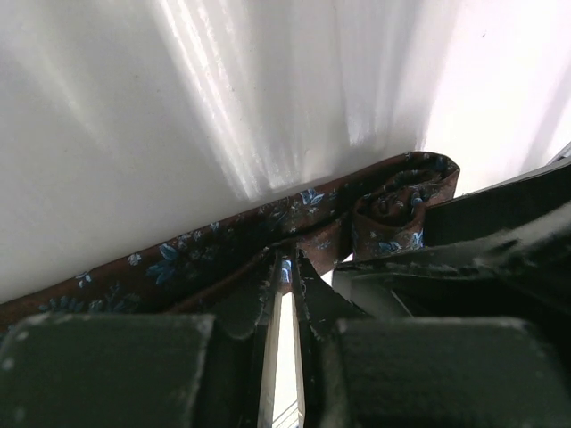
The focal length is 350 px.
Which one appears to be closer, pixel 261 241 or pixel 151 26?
pixel 151 26

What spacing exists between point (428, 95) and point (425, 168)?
36mm

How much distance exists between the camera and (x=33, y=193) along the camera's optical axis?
83 millimetres

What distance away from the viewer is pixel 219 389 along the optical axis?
0.04 metres

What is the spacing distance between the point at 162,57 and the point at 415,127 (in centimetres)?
13.6

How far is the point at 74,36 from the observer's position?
0.235 feet

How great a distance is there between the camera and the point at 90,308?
10.0 cm

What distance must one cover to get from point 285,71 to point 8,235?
0.09 m

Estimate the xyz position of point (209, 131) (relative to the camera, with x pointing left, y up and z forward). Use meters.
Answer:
(0.024, 0.026, 0.104)

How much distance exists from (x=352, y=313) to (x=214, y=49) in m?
0.08

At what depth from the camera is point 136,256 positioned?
105 mm

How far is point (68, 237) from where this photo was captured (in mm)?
94

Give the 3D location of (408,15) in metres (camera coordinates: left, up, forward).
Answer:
(-0.046, 0.077, 0.132)

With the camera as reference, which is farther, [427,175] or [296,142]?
[427,175]

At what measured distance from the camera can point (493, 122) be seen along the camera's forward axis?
24.6 cm

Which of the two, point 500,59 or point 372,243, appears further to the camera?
point 500,59

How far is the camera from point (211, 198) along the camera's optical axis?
0.12 m

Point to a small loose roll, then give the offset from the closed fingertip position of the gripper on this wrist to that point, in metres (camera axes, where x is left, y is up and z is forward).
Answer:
(401, 209), offset (-0.056, 0.021, 0.018)
